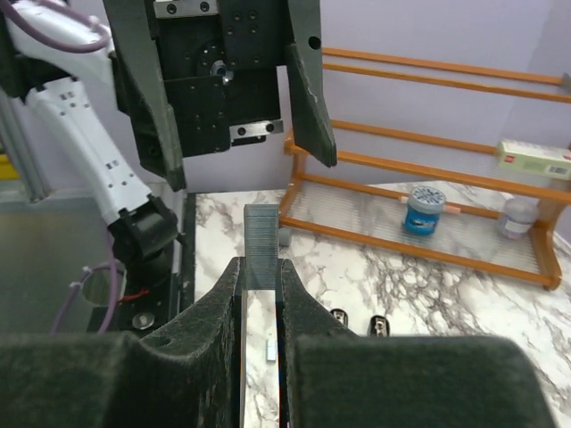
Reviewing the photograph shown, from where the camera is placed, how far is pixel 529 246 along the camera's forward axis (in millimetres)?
729

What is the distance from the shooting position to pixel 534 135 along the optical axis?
822 millimetres

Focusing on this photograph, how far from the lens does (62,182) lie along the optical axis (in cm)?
79.5

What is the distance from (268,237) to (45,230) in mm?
712

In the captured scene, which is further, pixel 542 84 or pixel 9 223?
pixel 9 223

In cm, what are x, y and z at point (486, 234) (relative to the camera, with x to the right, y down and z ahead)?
(39.1, 4.1, 75.5)

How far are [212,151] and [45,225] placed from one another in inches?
24.24

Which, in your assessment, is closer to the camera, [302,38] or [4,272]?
[302,38]

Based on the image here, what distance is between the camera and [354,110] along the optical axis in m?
0.818

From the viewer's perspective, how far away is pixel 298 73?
0.220m

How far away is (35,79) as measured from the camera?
469 mm

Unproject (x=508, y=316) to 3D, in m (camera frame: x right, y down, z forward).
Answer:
(0.346, 0.160, 0.602)

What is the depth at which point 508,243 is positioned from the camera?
2.414 ft

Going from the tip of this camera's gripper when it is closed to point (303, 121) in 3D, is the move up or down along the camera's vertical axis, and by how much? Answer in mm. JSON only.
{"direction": "up", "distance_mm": 73}

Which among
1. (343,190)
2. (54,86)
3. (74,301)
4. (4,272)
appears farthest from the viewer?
(343,190)

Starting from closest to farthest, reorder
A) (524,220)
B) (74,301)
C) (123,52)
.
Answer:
(123,52), (74,301), (524,220)

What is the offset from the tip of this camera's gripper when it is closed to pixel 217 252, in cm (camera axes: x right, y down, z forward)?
(-11.4, 4.9, 53.6)

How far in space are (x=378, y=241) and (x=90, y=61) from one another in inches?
20.36

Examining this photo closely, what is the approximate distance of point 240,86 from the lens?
251 mm

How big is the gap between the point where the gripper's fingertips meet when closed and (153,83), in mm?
120

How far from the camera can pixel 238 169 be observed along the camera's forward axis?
2.802 ft

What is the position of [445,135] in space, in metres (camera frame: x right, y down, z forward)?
(0.368, -0.181, 0.894)

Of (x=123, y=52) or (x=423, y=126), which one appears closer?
(x=123, y=52)

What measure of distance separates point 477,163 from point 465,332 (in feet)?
1.012

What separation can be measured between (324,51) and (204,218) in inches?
15.04

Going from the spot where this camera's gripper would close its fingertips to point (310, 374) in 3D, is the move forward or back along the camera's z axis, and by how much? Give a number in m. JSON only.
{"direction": "back", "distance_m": 0.117}

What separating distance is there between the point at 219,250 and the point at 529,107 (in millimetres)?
717
